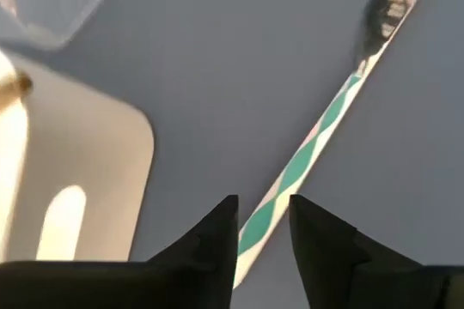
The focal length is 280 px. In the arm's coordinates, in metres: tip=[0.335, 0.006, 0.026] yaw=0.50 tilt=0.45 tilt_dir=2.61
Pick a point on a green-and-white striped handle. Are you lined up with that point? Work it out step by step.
Green-and-white striped handle: at (303, 159)
Where the gripper would land: (271, 197)
Gap right in the image ≈ 0.016 m
Gap up in the image ≈ 0.020 m
Image right, in the arm's axes = (cos(yaw), sin(yaw)) = (cos(0.50), sin(0.50)) = (0.878, 0.479)
Image up, in the arm's axes = (-sin(yaw), cos(yaw)) = (-0.479, 0.878)
Move = gap right × image right + gap up × image up = 0.016 × (0.878, 0.479) + 0.020 × (-0.479, 0.878) = (0.004, 0.025) m
Target = tip + move = (0.335, 0.006) + (0.004, 0.025) = (0.339, 0.031) m
Length of the move = √(0.004² + 0.025²) = 0.025 m
Lined up (within 0.02 m)? 0.025 ≥ 0.02, so no
